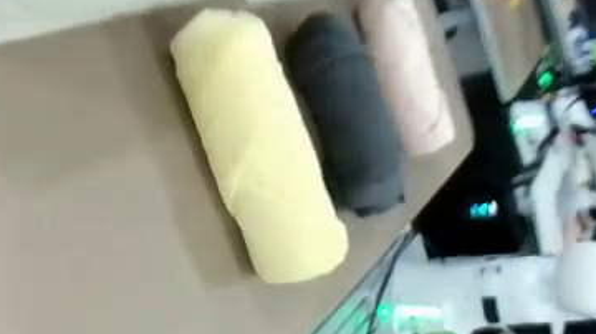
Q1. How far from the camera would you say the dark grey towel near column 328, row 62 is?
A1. The depth is 22.1 inches.

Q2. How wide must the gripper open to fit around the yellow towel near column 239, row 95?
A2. I'd put it at 3.1 inches.

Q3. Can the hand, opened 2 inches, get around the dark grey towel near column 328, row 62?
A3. no

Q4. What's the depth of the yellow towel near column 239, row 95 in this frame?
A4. Somewhere near 17.2 inches.

